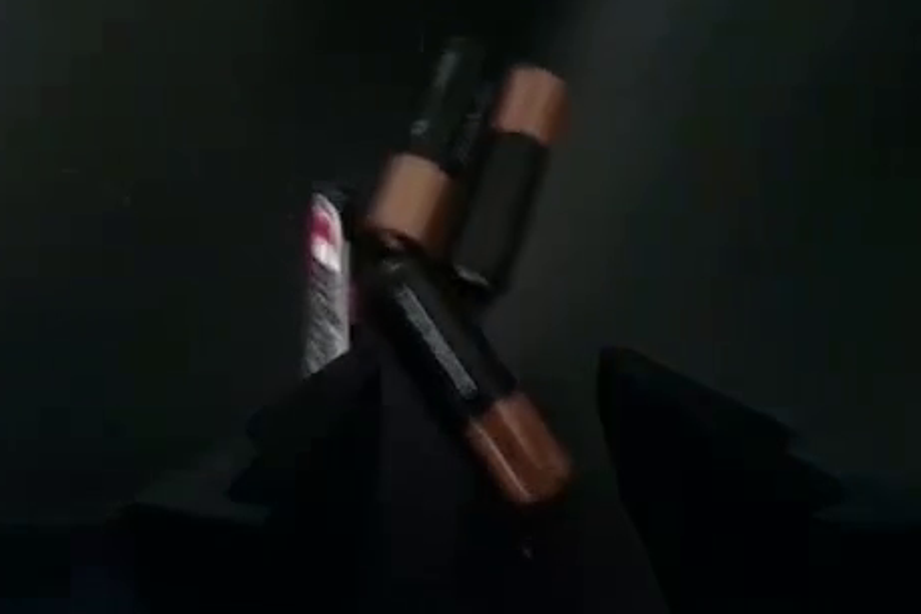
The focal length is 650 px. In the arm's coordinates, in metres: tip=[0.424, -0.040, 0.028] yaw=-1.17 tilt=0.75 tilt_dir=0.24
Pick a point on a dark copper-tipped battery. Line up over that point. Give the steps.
Dark copper-tipped battery: pixel (466, 382)
Spot straight below the gripper: (474, 384)
Error right in the image ≈ -0.001 m
Error up in the image ≈ 0.000 m
Image right, in the arm's axes = (cos(yaw), sin(yaw)) = (cos(-1.17), sin(-1.17)) = (0.390, -0.921)
Image up, in the arm's axes = (-sin(yaw), cos(yaw)) = (0.921, 0.390)
Move = error right × image right + error up × image up = -0.001 × (0.390, -0.921) + 0.000 × (0.921, 0.390) = (0.000, 0.001) m
New position = tip + move = (0.424, -0.040) + (0.000, 0.001) = (0.424, -0.039) m
Distance to move = √(0.000² + 0.001²) = 0.001 m
Lined up already (within 0.02 m)? 0.001 < 0.02, so yes
